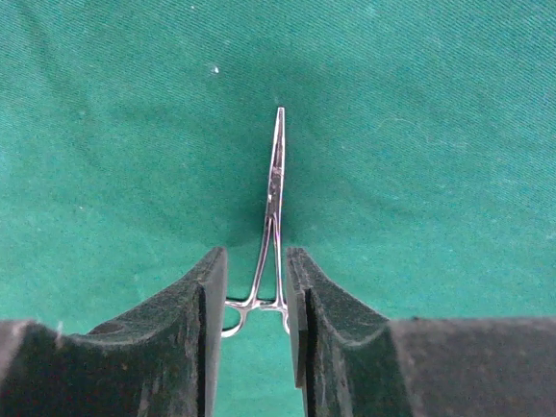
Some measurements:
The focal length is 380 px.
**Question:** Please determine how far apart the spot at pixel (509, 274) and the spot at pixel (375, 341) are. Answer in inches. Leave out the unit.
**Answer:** 6.6

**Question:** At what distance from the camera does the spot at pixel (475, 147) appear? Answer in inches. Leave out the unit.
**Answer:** 5.2

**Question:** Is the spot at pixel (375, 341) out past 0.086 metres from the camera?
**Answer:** no

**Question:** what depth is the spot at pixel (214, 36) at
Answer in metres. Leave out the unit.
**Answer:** 0.108

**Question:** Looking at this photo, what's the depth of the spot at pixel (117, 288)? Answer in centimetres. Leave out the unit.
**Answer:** 17.6

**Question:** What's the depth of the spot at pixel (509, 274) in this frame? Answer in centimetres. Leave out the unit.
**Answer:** 17.5

